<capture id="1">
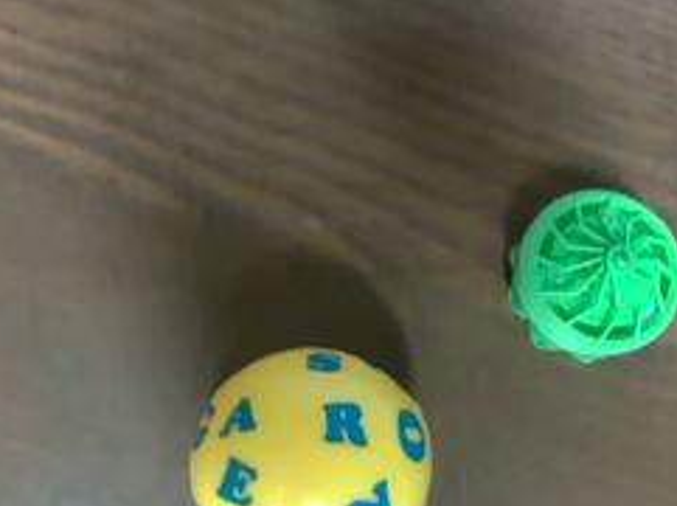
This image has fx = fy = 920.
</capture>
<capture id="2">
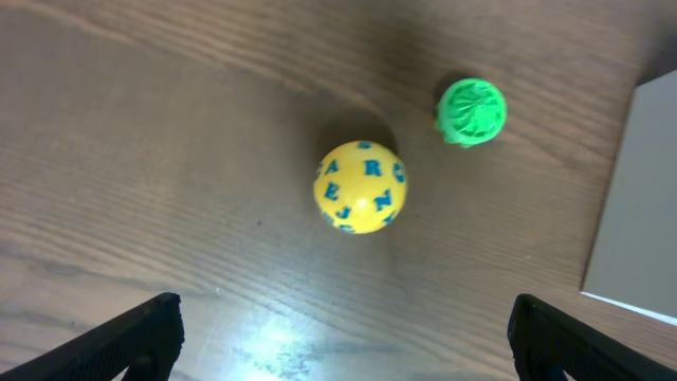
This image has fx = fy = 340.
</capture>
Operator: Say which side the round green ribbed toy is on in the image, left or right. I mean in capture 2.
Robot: right
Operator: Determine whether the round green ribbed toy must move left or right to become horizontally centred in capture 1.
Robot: left
